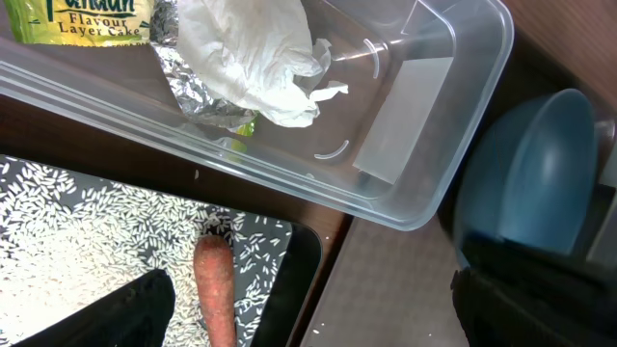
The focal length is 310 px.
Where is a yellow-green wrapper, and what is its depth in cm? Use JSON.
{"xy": [91, 23], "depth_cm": 17.1}
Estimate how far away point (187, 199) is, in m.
0.22
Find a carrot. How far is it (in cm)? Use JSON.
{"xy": [213, 258], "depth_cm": 21.1}
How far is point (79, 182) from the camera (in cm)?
19.6
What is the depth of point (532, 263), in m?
0.21
